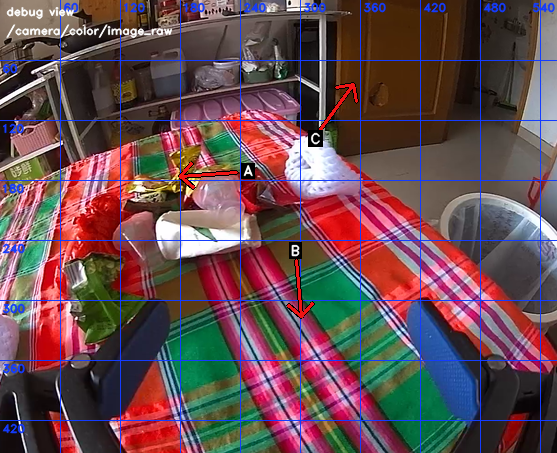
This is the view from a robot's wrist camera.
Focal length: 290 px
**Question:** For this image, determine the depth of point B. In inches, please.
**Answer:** 7.9 inches

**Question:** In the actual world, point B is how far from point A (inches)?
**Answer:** 8.1 inches

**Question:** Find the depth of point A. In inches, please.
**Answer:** 12.1 inches

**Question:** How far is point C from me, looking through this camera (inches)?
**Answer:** 45.3 inches

